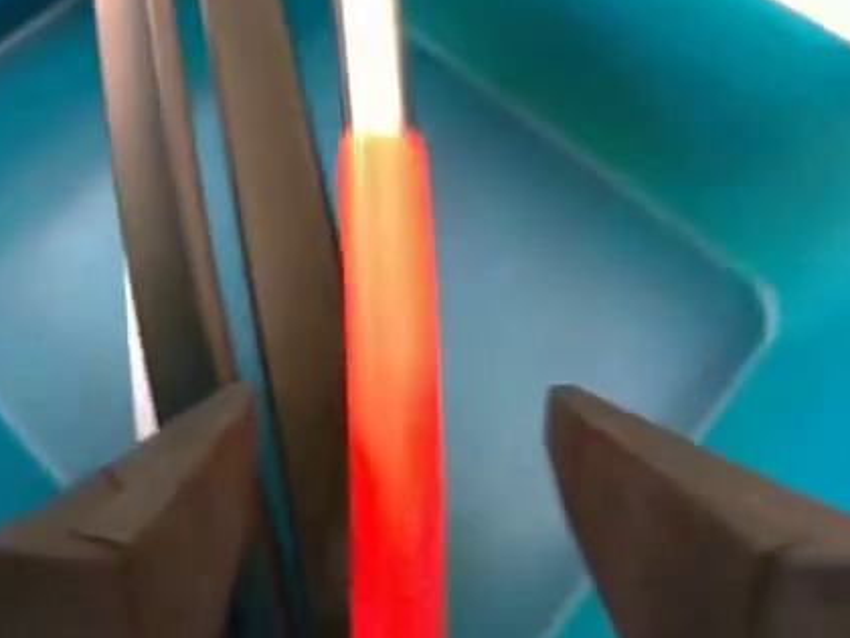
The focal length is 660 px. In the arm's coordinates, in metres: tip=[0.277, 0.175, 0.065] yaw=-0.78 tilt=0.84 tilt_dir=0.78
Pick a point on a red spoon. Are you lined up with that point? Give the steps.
Red spoon: at (387, 335)
Where the gripper would land if it went straight down: (402, 419)
Offset right in the picture ≈ -0.003 m
Offset up in the picture ≈ 0.014 m
Picture right, in the arm's axes = (cos(yaw), sin(yaw)) = (cos(-0.78), sin(-0.78)) = (0.711, -0.703)
Picture up, in the arm's axes = (-sin(yaw), cos(yaw)) = (0.703, 0.711)
Move = offset right × picture right + offset up × picture up = -0.003 × (0.711, -0.703) + 0.014 × (0.703, 0.711) = (0.008, 0.012) m
Goal = tip + move = (0.277, 0.175) + (0.008, 0.012) = (0.285, 0.187) m
Distance to move = √(0.008² + 0.012²) = 0.014 m
Lined up (within 0.02 m)? 0.014 < 0.02, so yes
